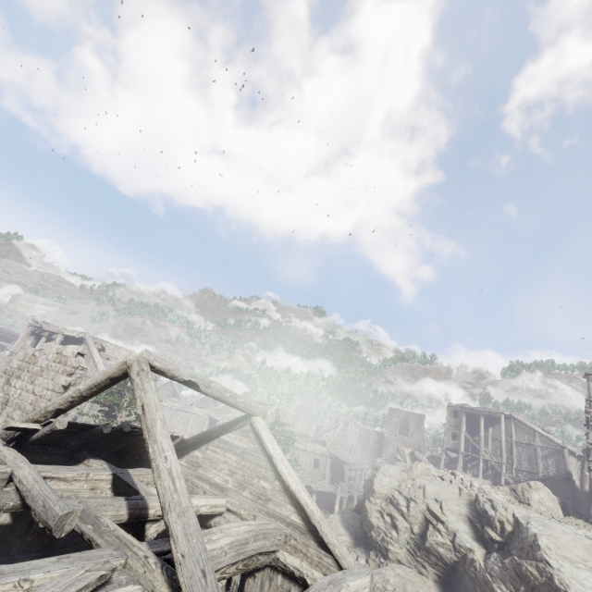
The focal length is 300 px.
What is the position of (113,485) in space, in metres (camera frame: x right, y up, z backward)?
(-5.01, -5.19, -8.12)

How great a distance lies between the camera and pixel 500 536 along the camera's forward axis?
12211mm

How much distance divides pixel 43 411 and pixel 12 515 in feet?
12.4

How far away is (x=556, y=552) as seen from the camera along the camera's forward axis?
1032 centimetres

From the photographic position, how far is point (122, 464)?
1085 cm

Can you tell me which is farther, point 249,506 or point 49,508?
point 249,506

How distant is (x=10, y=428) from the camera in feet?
24.0

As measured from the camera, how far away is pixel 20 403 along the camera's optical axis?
10.4 metres

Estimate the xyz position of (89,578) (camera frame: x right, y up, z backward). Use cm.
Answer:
(-259, -354, -371)

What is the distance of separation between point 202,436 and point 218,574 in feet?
16.0

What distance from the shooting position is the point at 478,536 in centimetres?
1295

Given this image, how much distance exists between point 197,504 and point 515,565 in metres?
11.8

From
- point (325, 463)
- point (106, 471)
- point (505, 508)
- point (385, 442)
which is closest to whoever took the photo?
point (106, 471)

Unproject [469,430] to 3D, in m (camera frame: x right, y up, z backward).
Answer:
(22.50, -17.46, -38.41)

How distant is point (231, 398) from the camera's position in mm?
9289

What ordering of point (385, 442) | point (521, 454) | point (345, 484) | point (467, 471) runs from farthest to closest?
point (385, 442) > point (467, 471) > point (521, 454) > point (345, 484)

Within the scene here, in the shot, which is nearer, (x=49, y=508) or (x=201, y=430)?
(x=49, y=508)

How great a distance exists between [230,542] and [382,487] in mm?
13047

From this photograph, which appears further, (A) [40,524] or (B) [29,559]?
(B) [29,559]

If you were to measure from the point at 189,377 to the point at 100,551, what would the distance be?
394cm

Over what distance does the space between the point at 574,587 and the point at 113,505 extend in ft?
45.6

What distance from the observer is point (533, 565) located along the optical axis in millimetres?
10336

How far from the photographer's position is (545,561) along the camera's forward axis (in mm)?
10172
